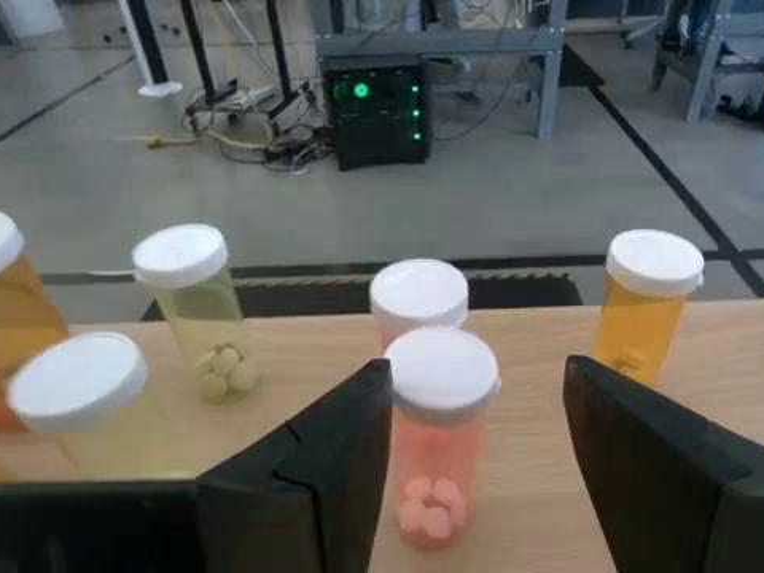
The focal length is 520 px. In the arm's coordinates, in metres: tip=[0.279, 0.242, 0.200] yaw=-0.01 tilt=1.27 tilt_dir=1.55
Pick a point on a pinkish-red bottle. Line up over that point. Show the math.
Pinkish-red bottle: at (438, 430)
Where the gripper would land: (474, 410)
Offset right in the picture ≈ -0.008 m
Offset up in the picture ≈ -0.002 m
Picture right, in the arm's axes = (cos(yaw), sin(yaw)) = (cos(-0.01), sin(-0.01)) = (1.000, -0.010)
Picture up, in the arm's axes = (-sin(yaw), cos(yaw)) = (0.010, 1.000)
Move = offset right * picture right + offset up * picture up = -0.008 * (1.000, -0.010) + (-0.002) * (0.010, 1.000) = (-0.008, -0.002) m
New position = tip + move = (0.279, 0.242) + (-0.008, -0.002) = (0.271, 0.240) m
Length of the move = sqrt((-0.008)^2 + (-0.002)^2) = 0.008 m
Lined up before moving (within 0.02 m)? 0.008 < 0.02, so yes
